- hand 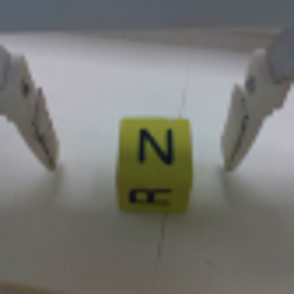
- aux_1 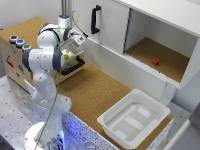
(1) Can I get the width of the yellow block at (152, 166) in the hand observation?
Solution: 31 millimeters or so.
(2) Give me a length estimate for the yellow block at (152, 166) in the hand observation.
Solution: Looks like 44 millimeters.
